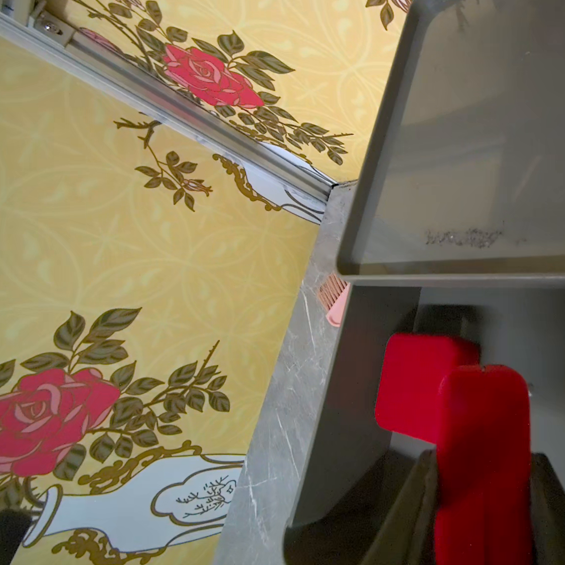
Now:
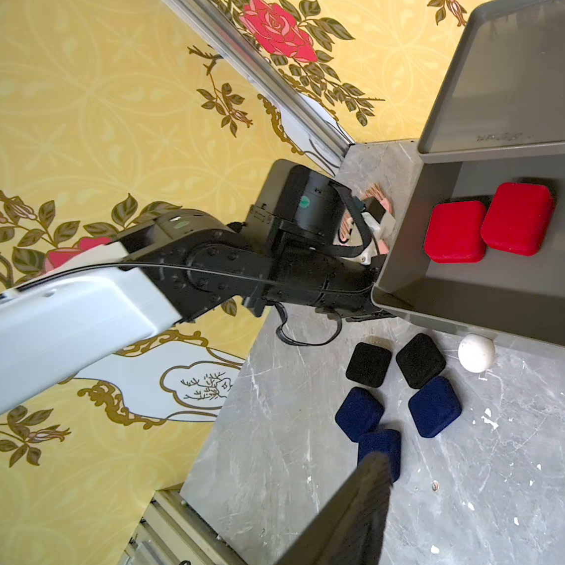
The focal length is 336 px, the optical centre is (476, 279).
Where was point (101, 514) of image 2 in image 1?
out of view
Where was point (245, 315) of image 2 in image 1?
[240, 407]
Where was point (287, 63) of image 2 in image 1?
[236, 113]
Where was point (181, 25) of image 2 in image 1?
[101, 97]
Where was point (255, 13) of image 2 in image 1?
[177, 63]
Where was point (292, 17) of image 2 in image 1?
[217, 59]
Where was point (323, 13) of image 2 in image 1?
[248, 46]
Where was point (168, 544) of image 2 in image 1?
out of view
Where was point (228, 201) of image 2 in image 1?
[197, 286]
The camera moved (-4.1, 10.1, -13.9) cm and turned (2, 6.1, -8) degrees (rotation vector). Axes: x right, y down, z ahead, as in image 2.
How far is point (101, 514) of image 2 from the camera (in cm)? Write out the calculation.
In image 1: out of view, so can't triangulate
Depth by eye ≈ 54.0 cm
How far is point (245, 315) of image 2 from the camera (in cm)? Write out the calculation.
In image 1: (240, 407)
Lens distortion: small, but non-square pixels can throw off triangulation
Depth by eye ≈ 69.2 cm
